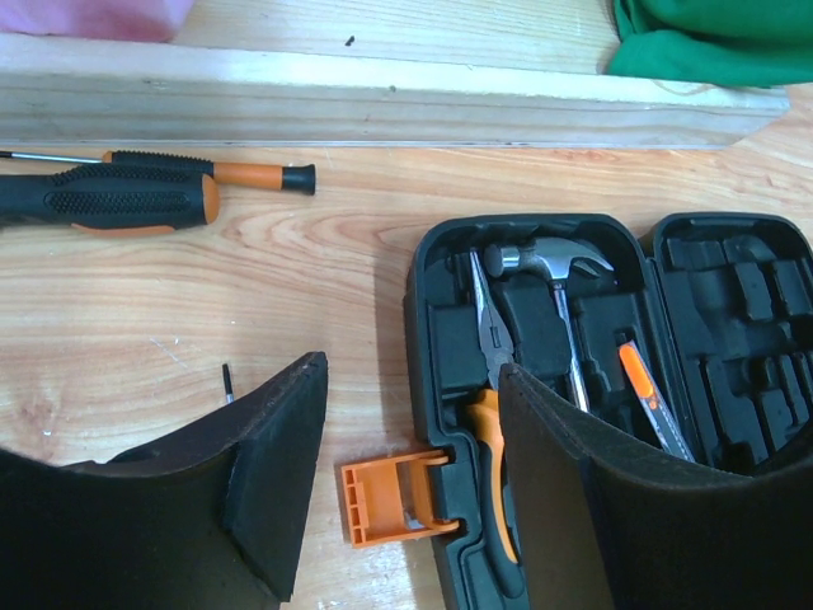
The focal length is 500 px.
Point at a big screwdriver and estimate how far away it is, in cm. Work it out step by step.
Location: (106, 200)
Edge pixels: (109, 164), (109, 235)
Span in pixels = 235 - 164 = 71 px
True span ~ 2.9 cm
Distance from the camera = focal length * true span / span in pixels = 500 * 2.9 / 71 = 20.4 cm
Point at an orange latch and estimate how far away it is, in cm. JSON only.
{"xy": [388, 489], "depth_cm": 23.1}
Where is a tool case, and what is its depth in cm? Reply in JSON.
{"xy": [713, 291], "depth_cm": 31.8}
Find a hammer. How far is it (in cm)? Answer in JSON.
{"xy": [549, 257], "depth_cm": 26.7}
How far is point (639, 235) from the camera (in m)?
0.33
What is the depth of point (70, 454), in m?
0.20
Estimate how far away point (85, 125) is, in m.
0.21
